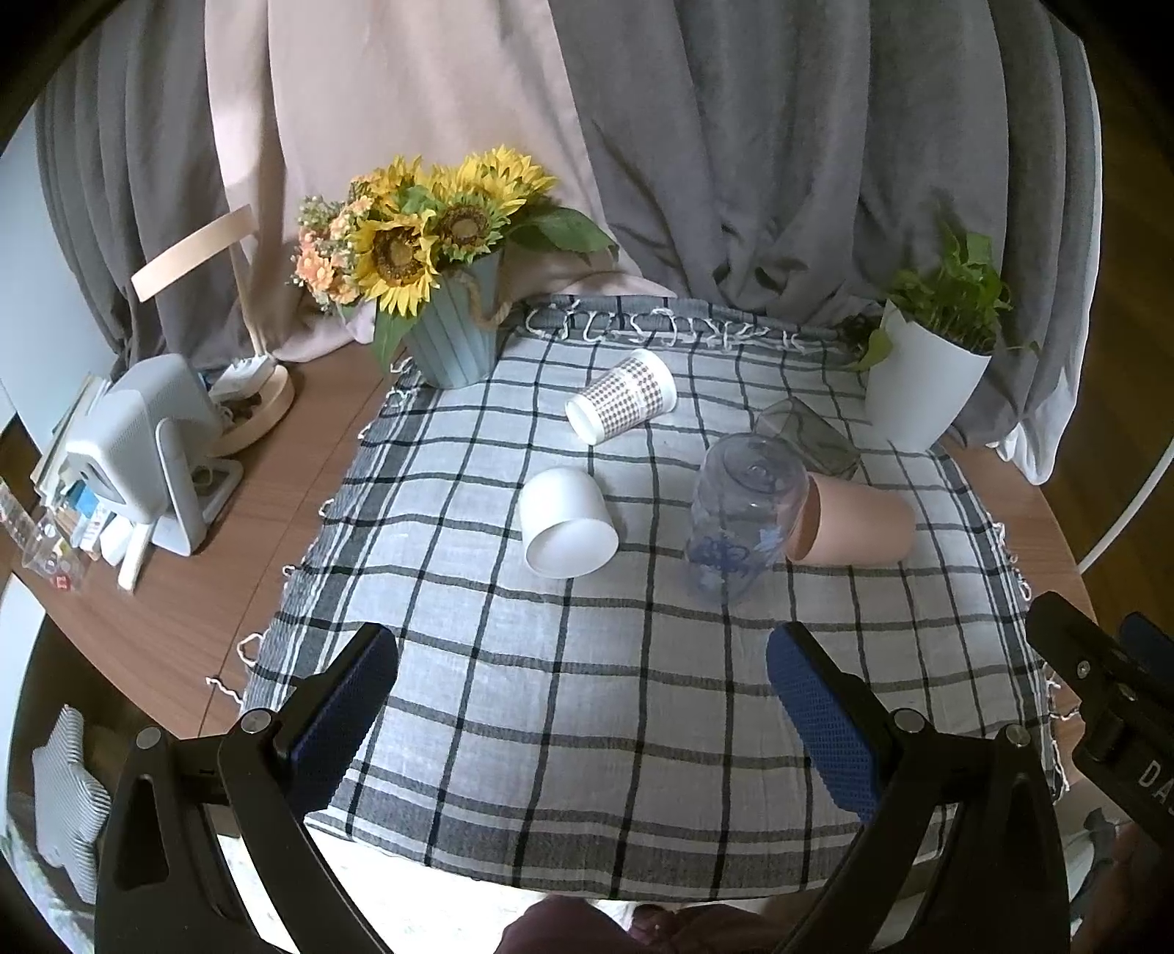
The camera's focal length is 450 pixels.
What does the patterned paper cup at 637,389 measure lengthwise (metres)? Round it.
Probably 0.11 m.
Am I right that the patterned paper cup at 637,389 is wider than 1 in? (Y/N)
Y
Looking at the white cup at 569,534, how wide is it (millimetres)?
Best guess: 63 mm.
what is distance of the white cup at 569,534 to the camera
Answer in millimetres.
About 316 mm.
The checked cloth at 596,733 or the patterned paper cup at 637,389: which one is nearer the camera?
That would be the checked cloth.
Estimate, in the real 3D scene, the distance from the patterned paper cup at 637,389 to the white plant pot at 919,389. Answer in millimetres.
They're about 312 mm apart.
